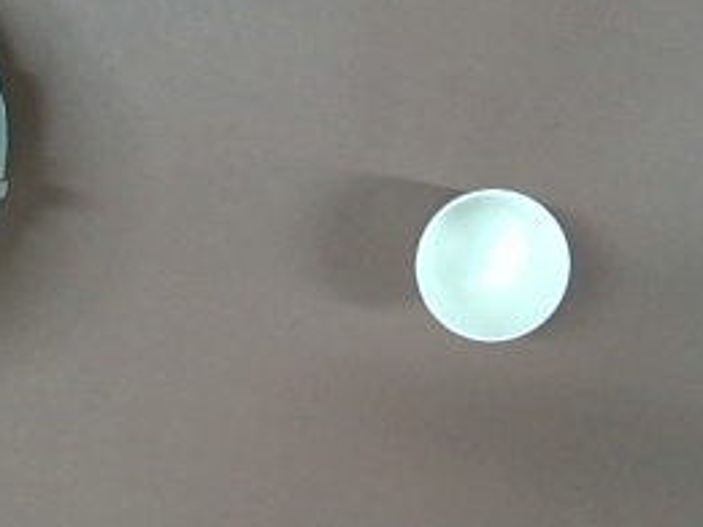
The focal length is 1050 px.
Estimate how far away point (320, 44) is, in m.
0.593
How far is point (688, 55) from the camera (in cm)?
59.4
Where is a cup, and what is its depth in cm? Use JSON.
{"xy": [490, 255], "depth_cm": 53.7}
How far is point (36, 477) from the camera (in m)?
0.627
